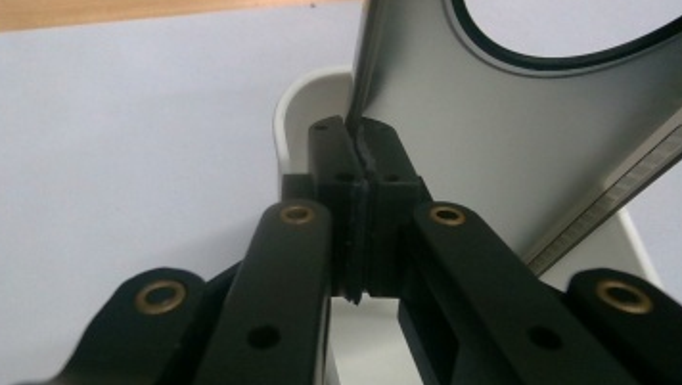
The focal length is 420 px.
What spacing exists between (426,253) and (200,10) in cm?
26.0

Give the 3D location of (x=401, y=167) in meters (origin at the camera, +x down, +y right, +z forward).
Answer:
(-0.006, 0.014, 0.095)

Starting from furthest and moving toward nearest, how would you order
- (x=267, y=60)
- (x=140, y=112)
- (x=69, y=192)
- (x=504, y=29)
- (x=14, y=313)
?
1. (x=504, y=29)
2. (x=267, y=60)
3. (x=140, y=112)
4. (x=69, y=192)
5. (x=14, y=313)

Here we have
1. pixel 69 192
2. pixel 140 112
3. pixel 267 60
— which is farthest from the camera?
pixel 267 60

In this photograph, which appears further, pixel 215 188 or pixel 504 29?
pixel 504 29

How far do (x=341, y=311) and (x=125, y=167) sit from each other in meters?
0.126

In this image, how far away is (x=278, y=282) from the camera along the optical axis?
6.4 cm

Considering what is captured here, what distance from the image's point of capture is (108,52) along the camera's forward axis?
22.2 cm

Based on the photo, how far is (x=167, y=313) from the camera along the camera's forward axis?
0.059 metres

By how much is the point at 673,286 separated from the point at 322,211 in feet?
0.766

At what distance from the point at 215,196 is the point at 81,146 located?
0.072 meters

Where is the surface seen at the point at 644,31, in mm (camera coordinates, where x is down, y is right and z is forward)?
(-112, 211, 297)

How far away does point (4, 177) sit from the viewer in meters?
0.188

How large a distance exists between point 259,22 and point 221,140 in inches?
3.29

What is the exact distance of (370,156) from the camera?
10.1cm

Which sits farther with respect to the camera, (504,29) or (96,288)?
(504,29)

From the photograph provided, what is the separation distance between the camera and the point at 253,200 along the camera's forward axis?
20.5 centimetres

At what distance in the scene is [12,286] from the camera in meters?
0.172

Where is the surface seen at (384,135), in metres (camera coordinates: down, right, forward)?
(-0.016, 0.011, 0.113)

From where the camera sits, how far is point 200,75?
22.6cm

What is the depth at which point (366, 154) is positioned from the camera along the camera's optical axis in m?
0.103

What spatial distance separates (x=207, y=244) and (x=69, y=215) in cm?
6.5

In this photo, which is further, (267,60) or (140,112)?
(267,60)
